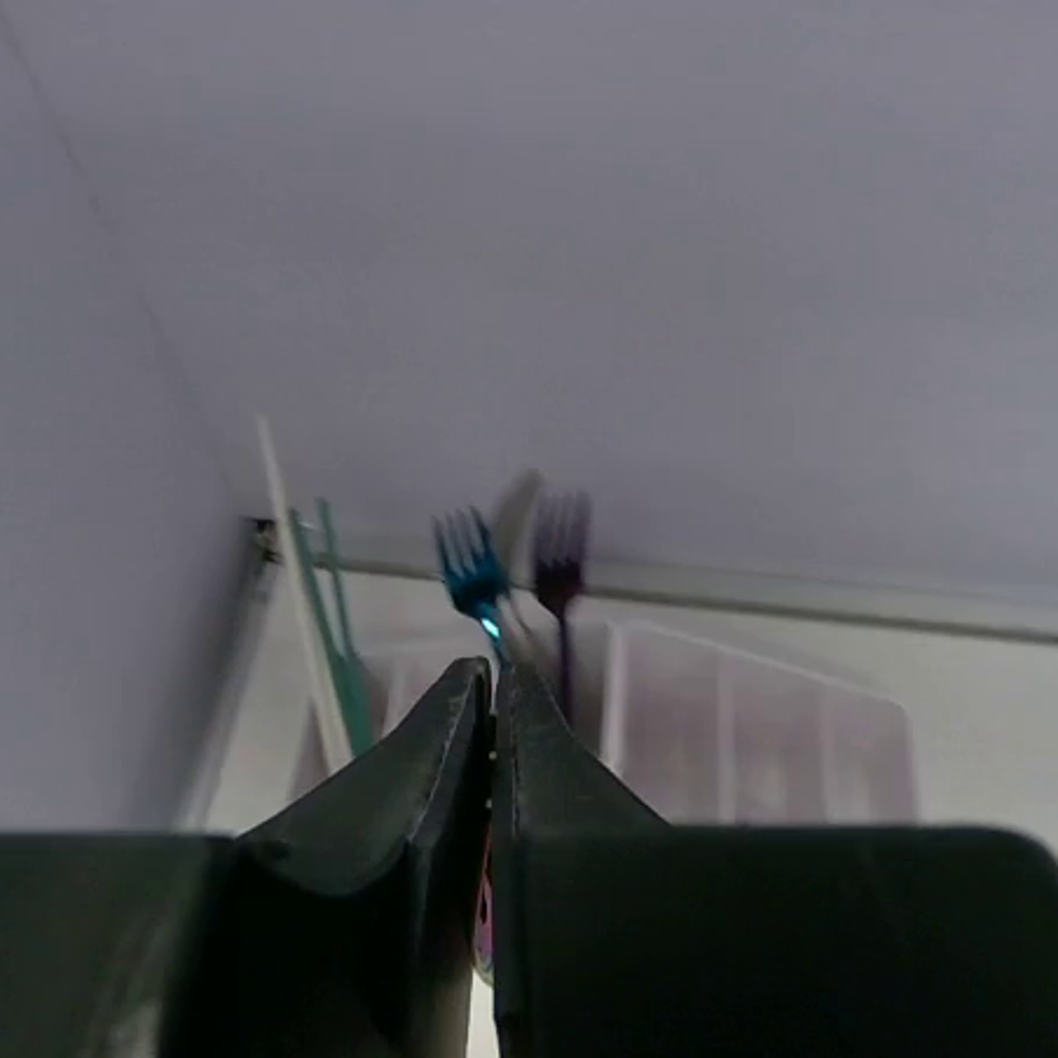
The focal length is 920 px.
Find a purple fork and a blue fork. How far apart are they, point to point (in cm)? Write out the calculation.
Purple fork: at (562, 527), depth ≈ 38.6 cm
Blue fork: at (473, 574), depth ≈ 37.5 cm
Offset across the image ≈ 4.2 cm
Depth offset = 38.6 − 37.5 = 1.1 cm
Distance = √(offset across the image² + depth offset²) = √(4.2² + 1.1²) = 4.3 cm
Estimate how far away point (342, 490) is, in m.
0.561
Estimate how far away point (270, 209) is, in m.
0.389
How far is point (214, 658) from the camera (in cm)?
56.0
